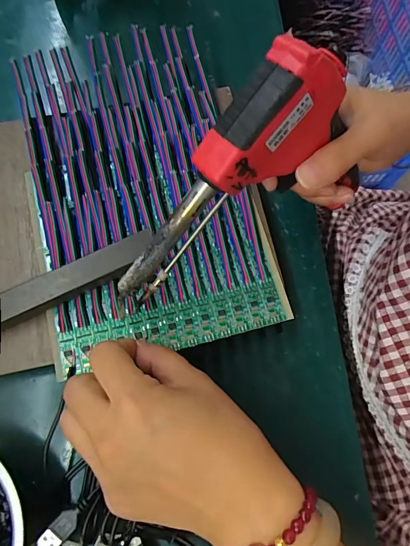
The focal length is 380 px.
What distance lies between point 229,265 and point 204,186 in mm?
82

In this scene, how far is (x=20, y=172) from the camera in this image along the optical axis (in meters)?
0.295

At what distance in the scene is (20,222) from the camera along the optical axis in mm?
286

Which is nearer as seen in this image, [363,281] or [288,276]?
[288,276]

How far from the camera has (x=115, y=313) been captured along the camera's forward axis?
26.6 centimetres

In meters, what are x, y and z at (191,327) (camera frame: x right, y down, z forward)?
(-0.010, 0.038, 0.263)

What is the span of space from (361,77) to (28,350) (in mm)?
1213

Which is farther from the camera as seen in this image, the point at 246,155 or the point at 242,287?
the point at 242,287

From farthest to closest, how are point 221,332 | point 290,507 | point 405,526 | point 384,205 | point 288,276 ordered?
point 384,205, point 405,526, point 288,276, point 221,332, point 290,507

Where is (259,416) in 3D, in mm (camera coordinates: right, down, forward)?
(40, 107, 278)

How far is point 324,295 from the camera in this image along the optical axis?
0.303 meters

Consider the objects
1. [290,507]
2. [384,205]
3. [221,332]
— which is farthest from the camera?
[384,205]

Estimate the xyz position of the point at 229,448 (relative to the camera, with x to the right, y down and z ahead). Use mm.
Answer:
(13, 88, 187)

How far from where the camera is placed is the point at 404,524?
35.5 centimetres

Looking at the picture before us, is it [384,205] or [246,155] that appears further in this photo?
[384,205]

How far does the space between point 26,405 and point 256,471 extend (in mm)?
187

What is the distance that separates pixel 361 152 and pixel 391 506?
0.320 m

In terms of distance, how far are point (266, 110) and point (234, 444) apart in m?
0.169

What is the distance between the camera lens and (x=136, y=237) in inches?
10.31

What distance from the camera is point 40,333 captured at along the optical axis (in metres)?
0.262

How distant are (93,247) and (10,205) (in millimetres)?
73

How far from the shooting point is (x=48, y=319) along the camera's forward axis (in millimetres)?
264

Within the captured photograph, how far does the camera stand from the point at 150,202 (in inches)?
11.41
